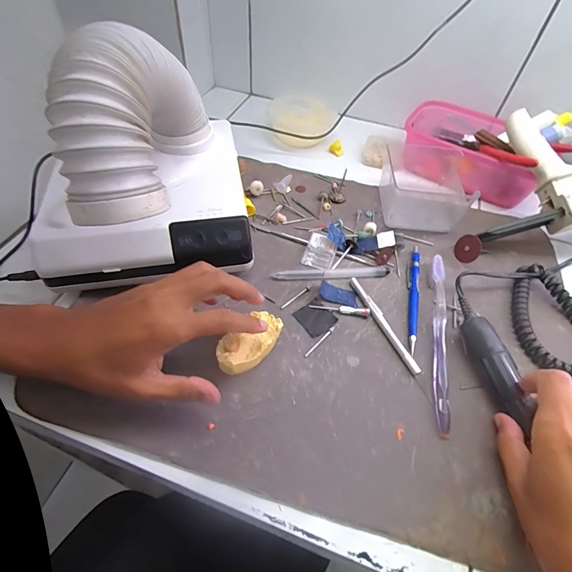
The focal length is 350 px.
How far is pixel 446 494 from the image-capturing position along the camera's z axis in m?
0.263

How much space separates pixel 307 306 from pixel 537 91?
1.531 feet

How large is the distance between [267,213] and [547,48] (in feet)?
1.389

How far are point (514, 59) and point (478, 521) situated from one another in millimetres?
545

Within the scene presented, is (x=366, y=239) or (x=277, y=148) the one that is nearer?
(x=366, y=239)

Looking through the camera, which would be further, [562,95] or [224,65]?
[224,65]

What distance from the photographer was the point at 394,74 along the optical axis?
1.517 feet

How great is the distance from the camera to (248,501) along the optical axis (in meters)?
0.258

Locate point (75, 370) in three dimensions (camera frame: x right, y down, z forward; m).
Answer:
(-0.147, 0.059, 0.248)

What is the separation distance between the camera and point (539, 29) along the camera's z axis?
0.442 metres

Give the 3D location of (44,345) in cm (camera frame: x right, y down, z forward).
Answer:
(-16.8, 4.2, 24.7)

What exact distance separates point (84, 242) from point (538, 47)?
0.592m

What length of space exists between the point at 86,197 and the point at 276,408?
0.680 feet

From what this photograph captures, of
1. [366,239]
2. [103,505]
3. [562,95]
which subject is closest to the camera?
[366,239]

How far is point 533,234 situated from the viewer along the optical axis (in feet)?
1.431

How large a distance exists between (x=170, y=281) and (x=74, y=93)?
0.135 metres

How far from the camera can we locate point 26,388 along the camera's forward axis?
281mm

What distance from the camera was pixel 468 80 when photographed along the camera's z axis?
1.612 feet

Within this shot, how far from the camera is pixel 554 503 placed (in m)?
0.212

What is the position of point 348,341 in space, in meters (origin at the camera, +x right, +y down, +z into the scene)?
(0.059, 0.053, 0.339)

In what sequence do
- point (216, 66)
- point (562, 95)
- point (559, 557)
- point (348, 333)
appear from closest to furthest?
point (559, 557) → point (348, 333) → point (562, 95) → point (216, 66)

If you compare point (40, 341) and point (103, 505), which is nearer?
point (40, 341)

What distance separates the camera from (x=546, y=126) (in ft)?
1.519
